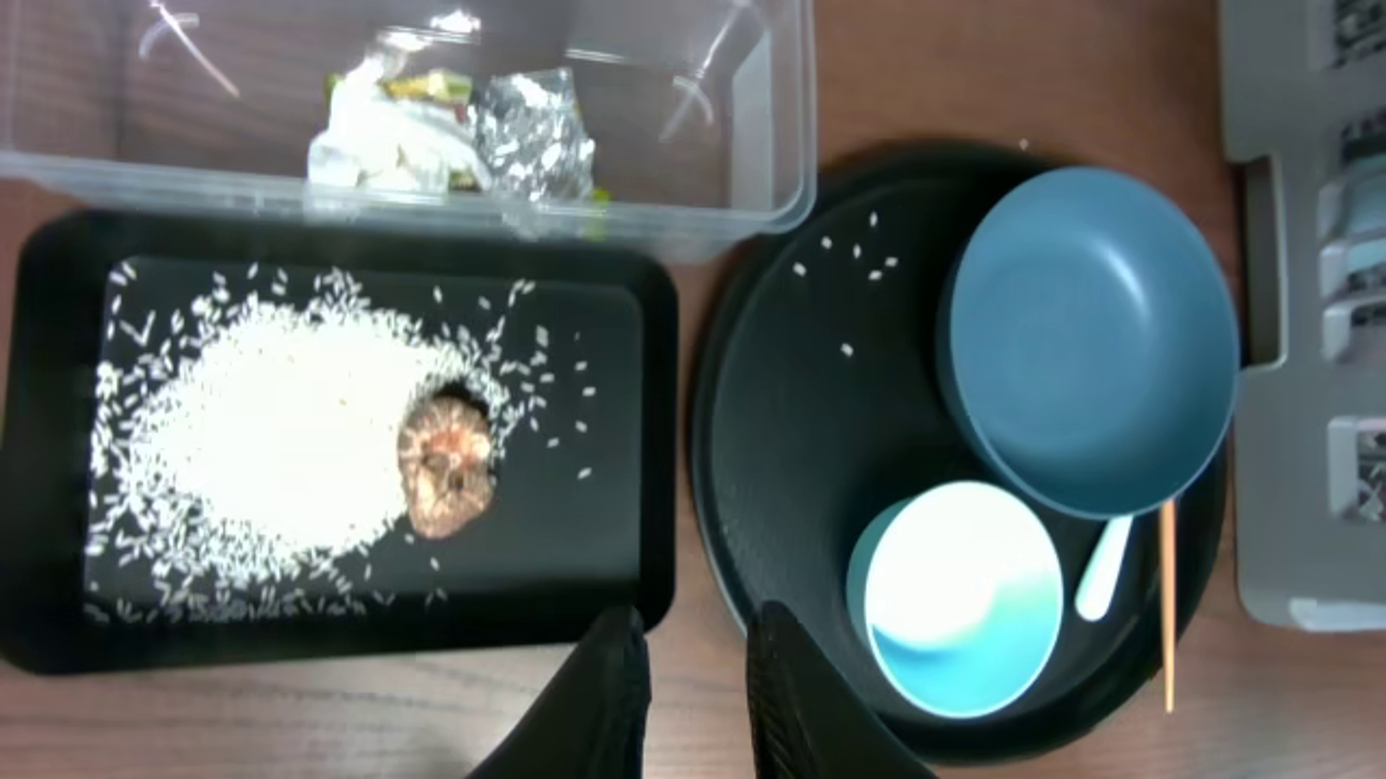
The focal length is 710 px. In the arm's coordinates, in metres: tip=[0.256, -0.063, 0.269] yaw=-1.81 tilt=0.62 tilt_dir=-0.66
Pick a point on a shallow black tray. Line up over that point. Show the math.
Shallow black tray: at (566, 552)
Spot straight below the gripper: (543, 510)
Offset right in the image ≈ 0.012 m
Offset up in the image ≈ -0.022 m
Image right, in the arm's axes = (cos(yaw), sin(yaw)) = (cos(-1.81), sin(-1.81)) = (-0.237, -0.972)
Image up, in the arm's axes = (-sin(yaw), cos(yaw)) = (0.972, -0.237)
Move = offset right * image right + offset up * image up = 0.012 * (-0.237, -0.972) + (-0.022) * (0.972, -0.237) = (-0.024, -0.006) m
Goal = tip + move = (0.256, -0.063) + (-0.024, -0.006) = (0.232, -0.069) m
Distance to move = sqrt((-0.024)^2 + (-0.006)^2) = 0.025 m
Already lined up (within 0.02 m)? 0.025 >= 0.02, so no
